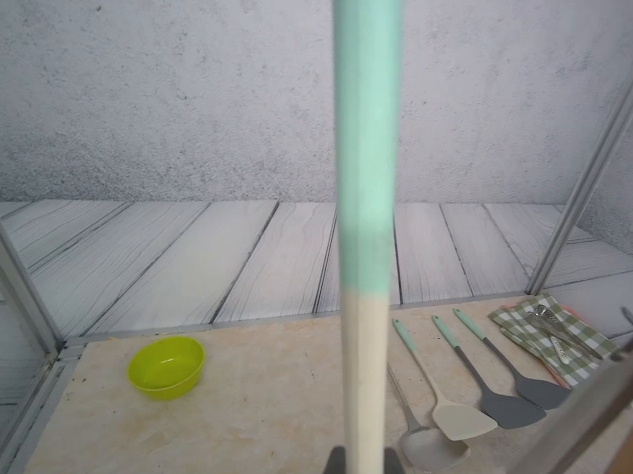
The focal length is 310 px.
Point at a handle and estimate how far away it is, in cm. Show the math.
Pixel: (461, 315)
Edges: (454, 308), (484, 338)
Size in the image = √((484 - 454)² + (338 - 308)²) = 42 px
Physical size ≈ 9.6 cm
Depth = focal length × physical size / size in the image = 310 × 9.6 / 42 = 70.9 cm
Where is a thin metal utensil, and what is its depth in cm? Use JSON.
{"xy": [433, 453], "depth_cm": 47.7}
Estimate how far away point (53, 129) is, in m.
0.49
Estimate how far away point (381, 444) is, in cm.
6.2
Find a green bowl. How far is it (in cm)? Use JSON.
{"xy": [164, 369], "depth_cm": 53.2}
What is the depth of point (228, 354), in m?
0.58
